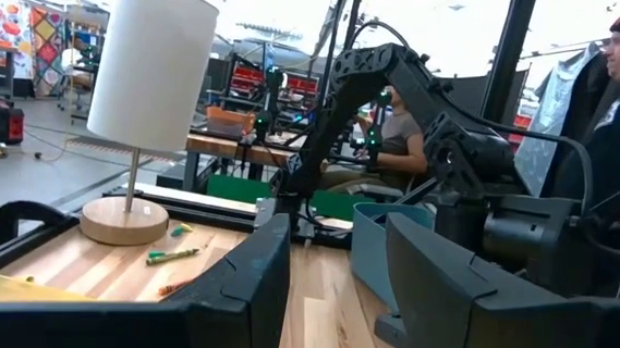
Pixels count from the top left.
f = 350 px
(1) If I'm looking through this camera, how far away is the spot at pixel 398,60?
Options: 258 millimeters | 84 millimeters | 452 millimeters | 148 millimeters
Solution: 452 millimeters
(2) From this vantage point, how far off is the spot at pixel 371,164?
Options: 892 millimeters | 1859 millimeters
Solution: 1859 millimeters
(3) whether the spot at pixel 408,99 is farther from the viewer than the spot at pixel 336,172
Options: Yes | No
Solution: No
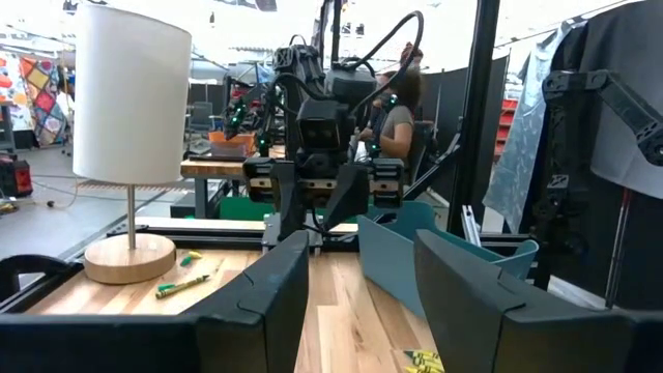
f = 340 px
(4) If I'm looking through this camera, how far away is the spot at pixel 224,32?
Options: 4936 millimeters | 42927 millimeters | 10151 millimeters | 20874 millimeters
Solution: 4936 millimeters
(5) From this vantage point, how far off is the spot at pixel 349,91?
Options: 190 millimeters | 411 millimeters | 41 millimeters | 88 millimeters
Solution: 411 millimeters
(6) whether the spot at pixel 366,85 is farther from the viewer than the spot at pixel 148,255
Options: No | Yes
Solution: No
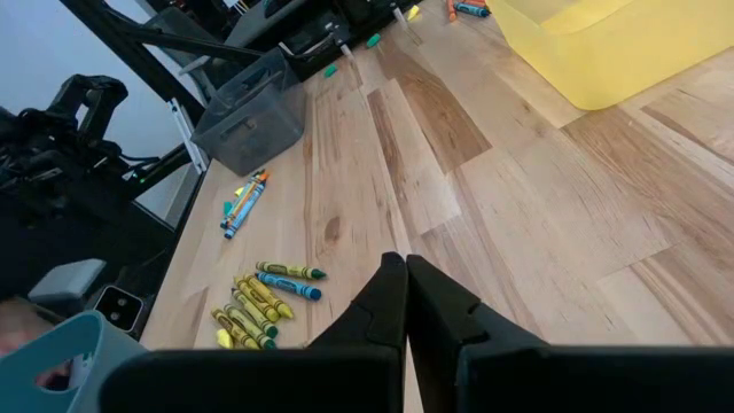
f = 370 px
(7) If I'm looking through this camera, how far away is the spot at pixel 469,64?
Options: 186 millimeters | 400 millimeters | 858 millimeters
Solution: 400 millimeters
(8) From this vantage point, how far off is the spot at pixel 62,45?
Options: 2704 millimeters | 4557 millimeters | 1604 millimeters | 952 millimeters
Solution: 2704 millimeters
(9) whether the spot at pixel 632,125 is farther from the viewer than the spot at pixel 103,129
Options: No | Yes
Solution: No
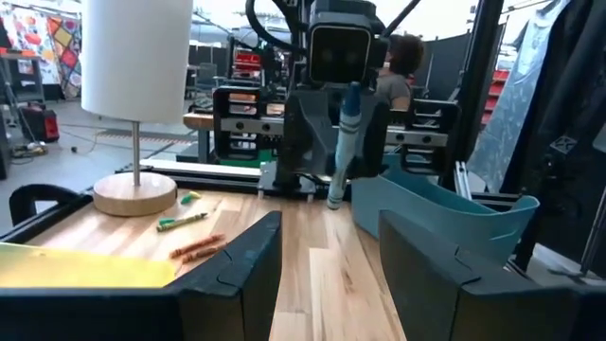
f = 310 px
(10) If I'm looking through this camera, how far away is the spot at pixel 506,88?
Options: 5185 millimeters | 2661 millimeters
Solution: 2661 millimeters
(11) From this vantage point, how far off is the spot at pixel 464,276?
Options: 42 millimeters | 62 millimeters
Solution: 62 millimeters
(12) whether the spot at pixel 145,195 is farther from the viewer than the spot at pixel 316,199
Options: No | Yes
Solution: No
